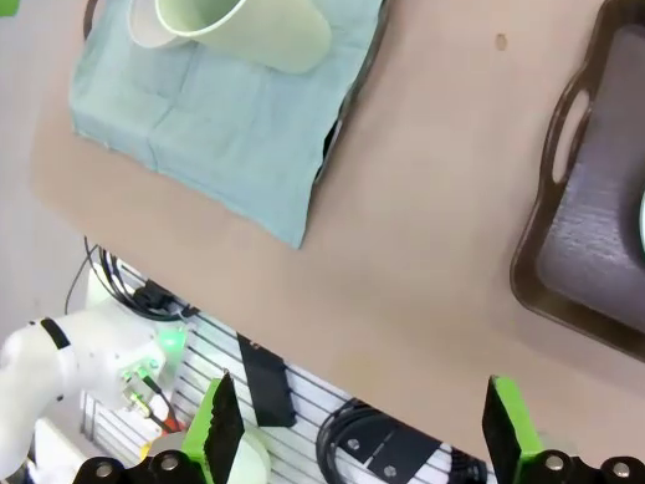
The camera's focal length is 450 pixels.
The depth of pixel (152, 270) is 50.6 centimeters.
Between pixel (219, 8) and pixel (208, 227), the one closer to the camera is pixel (219, 8).
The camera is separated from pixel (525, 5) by 32.5 centimeters.
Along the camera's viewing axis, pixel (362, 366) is 41.4 centimeters out.
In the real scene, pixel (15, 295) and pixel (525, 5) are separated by 216.9 centimeters, point to point.
